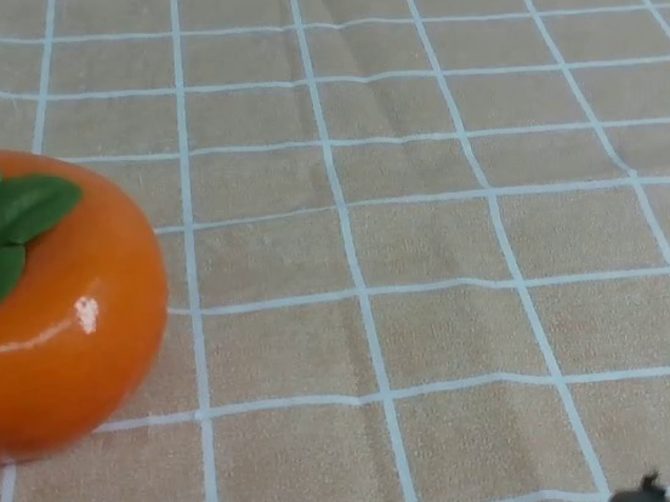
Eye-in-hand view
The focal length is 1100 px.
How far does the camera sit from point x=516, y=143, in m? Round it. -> Maybe 0.38m.
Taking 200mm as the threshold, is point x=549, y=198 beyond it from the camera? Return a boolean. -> true
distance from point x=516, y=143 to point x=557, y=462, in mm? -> It's about 139mm.
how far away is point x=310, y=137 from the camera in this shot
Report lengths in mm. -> Estimated at 380mm.
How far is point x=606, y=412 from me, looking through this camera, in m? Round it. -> Somewhere near 0.28m.
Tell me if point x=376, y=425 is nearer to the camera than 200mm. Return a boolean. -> false
